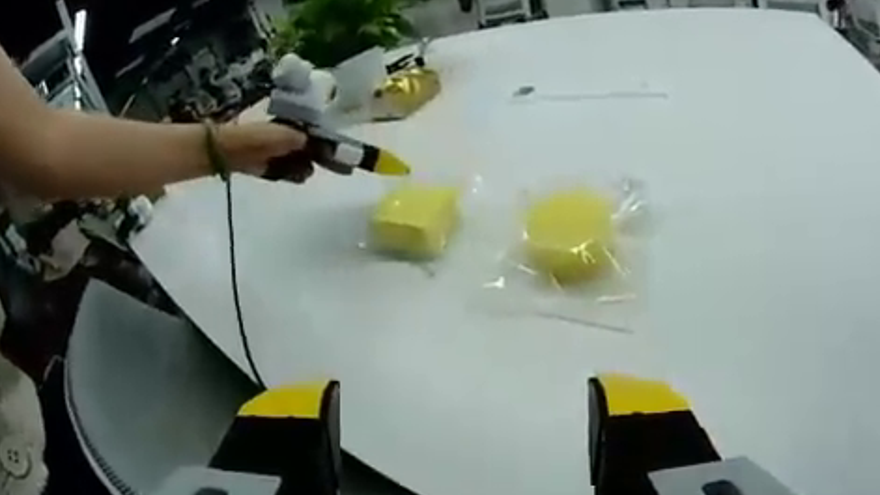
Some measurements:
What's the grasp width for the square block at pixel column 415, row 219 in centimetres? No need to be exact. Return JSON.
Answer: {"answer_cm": 9}
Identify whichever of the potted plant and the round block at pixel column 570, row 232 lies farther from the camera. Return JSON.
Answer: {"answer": "potted plant"}
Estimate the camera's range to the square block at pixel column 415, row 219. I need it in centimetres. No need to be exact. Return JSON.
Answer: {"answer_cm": 40}
